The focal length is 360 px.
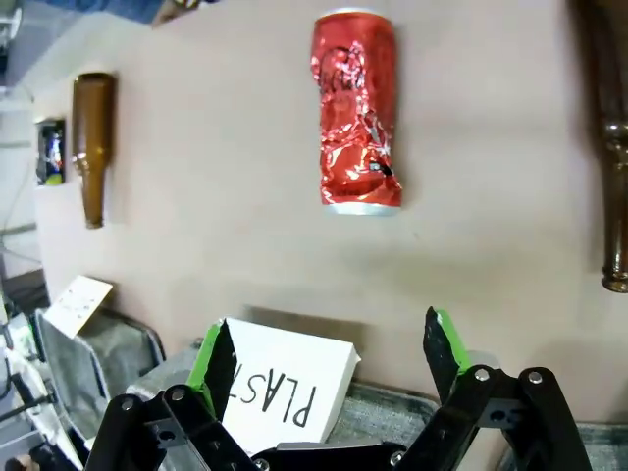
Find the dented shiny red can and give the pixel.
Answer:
[358, 112]

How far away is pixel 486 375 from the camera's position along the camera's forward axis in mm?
90

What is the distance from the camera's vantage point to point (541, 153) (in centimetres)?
18.4

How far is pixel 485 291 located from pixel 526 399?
0.151 metres

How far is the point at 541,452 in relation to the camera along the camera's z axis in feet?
0.216

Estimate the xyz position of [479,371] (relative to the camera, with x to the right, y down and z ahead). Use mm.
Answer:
(50, 37, 92)

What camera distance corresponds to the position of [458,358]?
105 mm

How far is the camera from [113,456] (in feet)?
0.233

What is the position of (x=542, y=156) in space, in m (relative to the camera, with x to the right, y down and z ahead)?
(0.145, -0.055, 0.184)

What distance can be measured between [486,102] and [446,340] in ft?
0.542

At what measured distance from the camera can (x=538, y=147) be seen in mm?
185

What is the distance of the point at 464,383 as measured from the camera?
3.50 inches

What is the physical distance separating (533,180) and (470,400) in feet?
0.548

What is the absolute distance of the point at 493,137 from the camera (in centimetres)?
20.1

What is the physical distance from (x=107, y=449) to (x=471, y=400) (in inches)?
3.81
